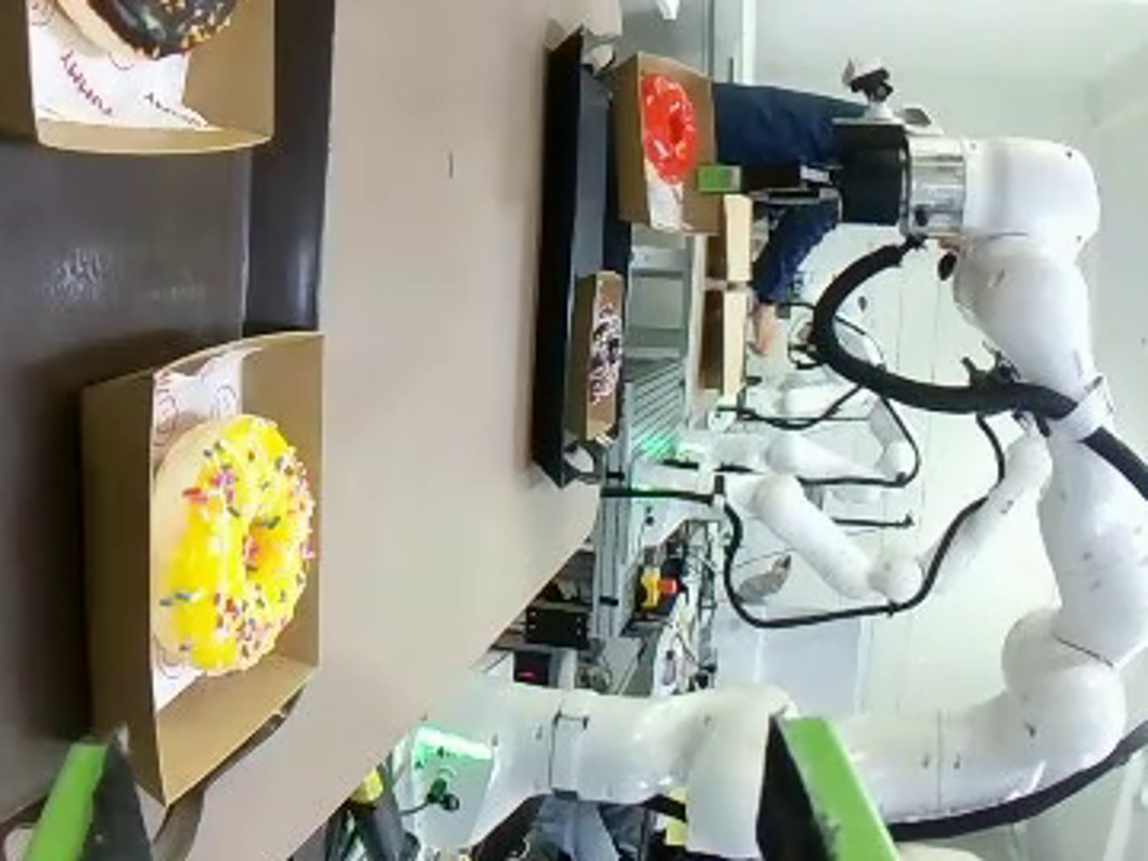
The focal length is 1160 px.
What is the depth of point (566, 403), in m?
0.94
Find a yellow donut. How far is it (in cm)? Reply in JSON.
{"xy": [231, 499], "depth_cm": 38.5}
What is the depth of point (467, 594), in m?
0.80
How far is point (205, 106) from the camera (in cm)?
37.6
